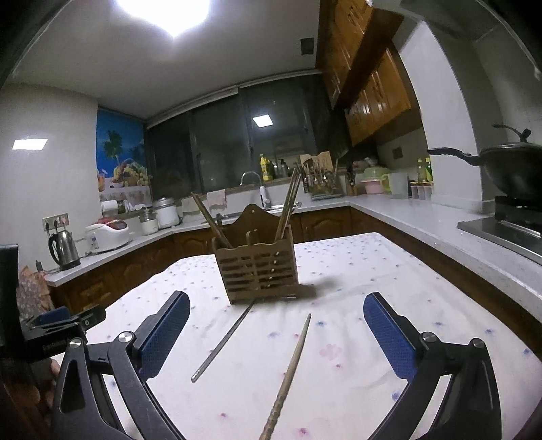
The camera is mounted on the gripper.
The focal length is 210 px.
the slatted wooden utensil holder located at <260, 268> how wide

approx. 0.145 metres

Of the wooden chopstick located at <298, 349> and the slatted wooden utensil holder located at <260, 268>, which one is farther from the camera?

the slatted wooden utensil holder

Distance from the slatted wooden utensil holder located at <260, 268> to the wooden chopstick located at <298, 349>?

approx. 0.170 metres

